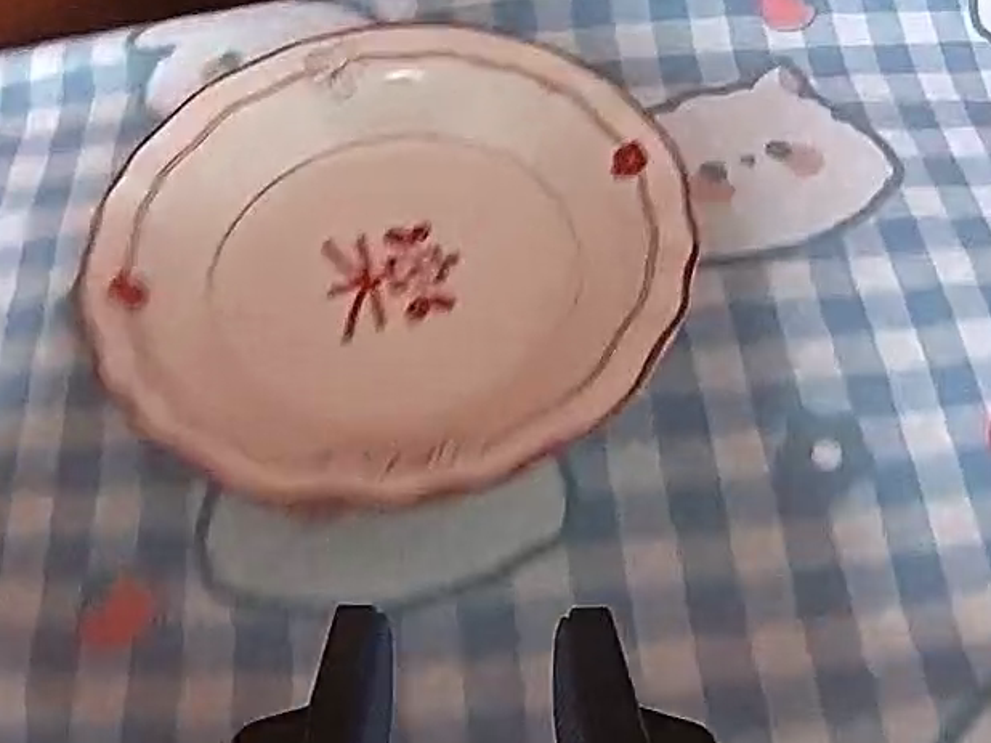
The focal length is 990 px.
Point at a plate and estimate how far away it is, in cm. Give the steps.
Pixel: (390, 265)
Edge pixels: (83, 327), (688, 203)
Span in the image = √((688 - 83)² + (327 - 203)²) = 618 px
Actual span ≈ 17.4 cm
Distance = focal length × actual span / span in the image = 990 × 17.4 / 618 = 27.9 cm
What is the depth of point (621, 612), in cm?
24.8
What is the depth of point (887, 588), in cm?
24.4
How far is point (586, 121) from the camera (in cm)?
29.8
